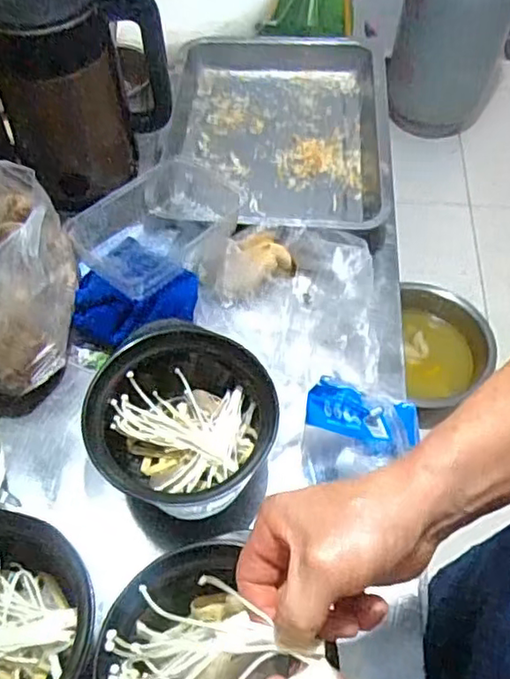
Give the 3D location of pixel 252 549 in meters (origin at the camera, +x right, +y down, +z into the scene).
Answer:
(-0.001, 0.126, 0.373)

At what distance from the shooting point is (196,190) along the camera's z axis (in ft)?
2.501

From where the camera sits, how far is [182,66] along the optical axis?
0.922 meters

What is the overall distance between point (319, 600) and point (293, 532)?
0.127 feet

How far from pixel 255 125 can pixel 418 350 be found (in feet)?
2.664

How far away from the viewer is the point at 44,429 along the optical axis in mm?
618

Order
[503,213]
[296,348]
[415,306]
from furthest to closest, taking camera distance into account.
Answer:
[503,213]
[415,306]
[296,348]

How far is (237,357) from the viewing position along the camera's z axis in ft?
1.931

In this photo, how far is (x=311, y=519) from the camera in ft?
1.143

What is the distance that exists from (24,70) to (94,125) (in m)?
0.099

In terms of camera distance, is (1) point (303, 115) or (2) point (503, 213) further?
(2) point (503, 213)

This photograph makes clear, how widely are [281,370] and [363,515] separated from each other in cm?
32.1

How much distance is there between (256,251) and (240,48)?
0.427 meters

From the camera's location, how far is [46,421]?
0.624 metres

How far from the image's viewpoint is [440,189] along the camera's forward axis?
1853 millimetres

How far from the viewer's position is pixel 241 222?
730 mm

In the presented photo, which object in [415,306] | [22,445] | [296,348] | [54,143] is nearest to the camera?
[22,445]

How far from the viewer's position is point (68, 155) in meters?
0.765

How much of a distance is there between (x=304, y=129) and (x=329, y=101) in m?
0.065

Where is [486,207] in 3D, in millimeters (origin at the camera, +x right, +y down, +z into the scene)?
(652, -371, 1803)

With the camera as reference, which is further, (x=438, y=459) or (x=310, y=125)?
(x=310, y=125)

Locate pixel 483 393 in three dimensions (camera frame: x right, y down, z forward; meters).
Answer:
(0.137, 0.033, 0.381)

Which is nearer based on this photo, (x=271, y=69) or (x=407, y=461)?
(x=407, y=461)
